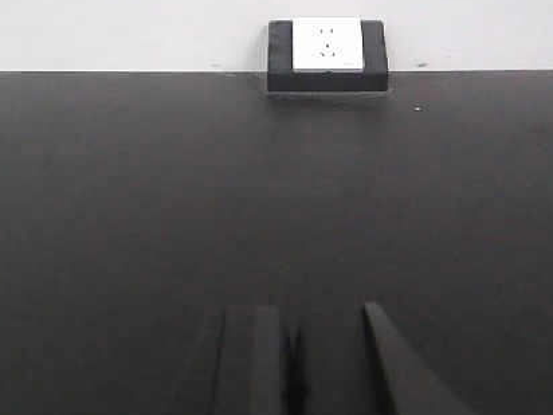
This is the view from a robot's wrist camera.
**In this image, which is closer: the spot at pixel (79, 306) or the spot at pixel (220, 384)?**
The spot at pixel (220, 384).

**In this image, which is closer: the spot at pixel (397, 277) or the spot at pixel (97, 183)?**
The spot at pixel (397, 277).

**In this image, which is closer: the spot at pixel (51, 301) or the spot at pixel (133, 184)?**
The spot at pixel (51, 301).

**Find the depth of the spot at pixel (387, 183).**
About 0.566 m.

